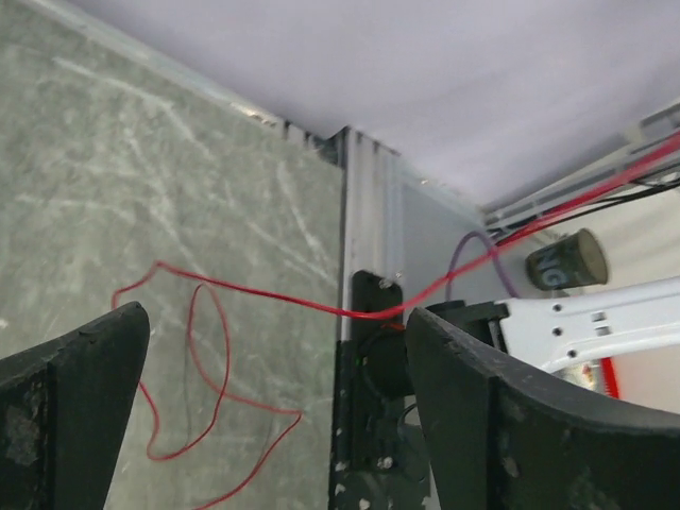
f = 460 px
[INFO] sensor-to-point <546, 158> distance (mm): 636
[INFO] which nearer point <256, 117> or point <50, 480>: point <50, 480>
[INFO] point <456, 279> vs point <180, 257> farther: point <456, 279>
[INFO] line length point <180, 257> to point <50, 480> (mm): 302
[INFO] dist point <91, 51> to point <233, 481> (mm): 378
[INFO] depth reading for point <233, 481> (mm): 343
